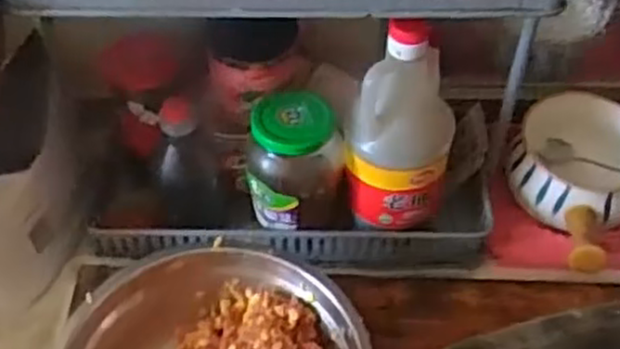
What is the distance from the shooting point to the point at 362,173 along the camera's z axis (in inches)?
23.36

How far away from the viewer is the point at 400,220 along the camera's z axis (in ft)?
2.011

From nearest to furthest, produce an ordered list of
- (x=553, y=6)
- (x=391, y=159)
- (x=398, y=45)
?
(x=553, y=6) < (x=398, y=45) < (x=391, y=159)

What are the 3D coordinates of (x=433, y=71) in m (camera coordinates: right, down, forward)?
(0.095, -0.079, 0.563)

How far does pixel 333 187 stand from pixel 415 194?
6.7cm

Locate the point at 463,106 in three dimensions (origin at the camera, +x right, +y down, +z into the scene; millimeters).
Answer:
(147, -65, 704)

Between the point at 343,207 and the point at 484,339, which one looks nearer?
the point at 484,339

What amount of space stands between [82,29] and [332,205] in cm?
24.2

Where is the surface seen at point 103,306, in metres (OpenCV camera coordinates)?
(-0.141, 0.090, 0.515)

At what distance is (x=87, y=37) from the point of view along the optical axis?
0.580 m

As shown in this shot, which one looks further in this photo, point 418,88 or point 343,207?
point 343,207

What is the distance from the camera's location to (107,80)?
599 millimetres

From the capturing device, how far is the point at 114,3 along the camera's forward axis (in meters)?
0.442

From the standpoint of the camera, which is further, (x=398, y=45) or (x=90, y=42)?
(x=90, y=42)

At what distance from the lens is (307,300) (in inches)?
21.29

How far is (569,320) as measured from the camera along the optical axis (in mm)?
535

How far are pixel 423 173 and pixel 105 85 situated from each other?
264 mm

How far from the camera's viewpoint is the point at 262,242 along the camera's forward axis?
630 mm

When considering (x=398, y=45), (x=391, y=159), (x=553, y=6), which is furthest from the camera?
(x=391, y=159)

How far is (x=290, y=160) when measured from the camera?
1.906 feet

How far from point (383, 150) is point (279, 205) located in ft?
0.312

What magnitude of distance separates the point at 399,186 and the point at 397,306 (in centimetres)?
9.5

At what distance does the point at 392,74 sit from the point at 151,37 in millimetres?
198
